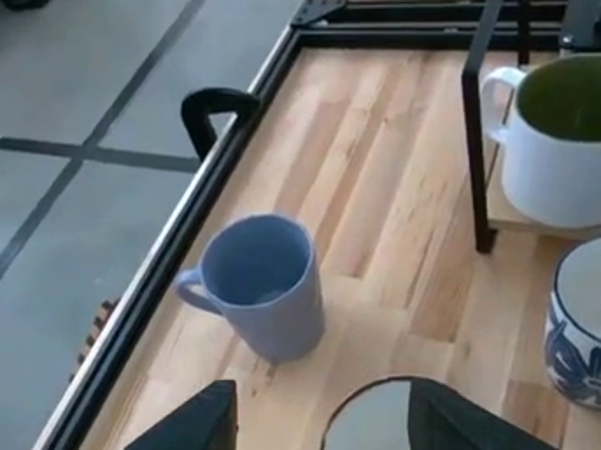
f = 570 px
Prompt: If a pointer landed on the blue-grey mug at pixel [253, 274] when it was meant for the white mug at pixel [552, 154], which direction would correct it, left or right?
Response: right

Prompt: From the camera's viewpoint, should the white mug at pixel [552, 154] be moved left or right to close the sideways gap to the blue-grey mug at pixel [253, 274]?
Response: left

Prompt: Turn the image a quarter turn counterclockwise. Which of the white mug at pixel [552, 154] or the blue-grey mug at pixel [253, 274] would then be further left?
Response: the white mug

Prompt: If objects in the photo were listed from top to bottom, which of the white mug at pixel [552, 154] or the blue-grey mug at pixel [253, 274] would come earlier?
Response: the white mug

